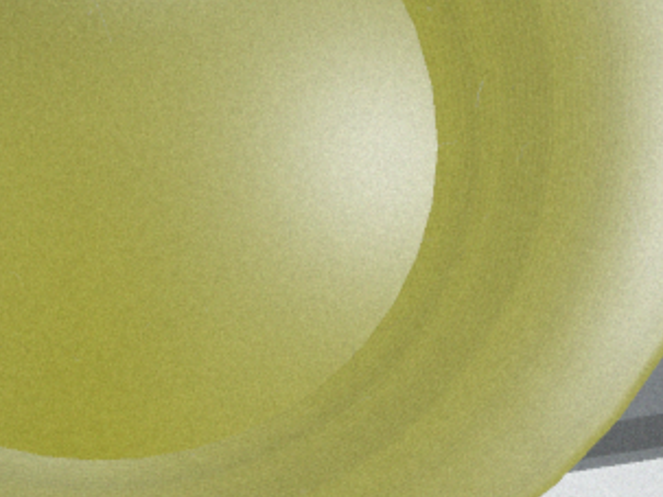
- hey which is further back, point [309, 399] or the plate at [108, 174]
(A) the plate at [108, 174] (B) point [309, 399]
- B
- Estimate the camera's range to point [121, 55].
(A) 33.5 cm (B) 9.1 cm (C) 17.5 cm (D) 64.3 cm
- C
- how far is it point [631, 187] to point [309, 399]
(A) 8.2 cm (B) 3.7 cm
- A
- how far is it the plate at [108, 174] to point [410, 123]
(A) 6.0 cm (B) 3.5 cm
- A
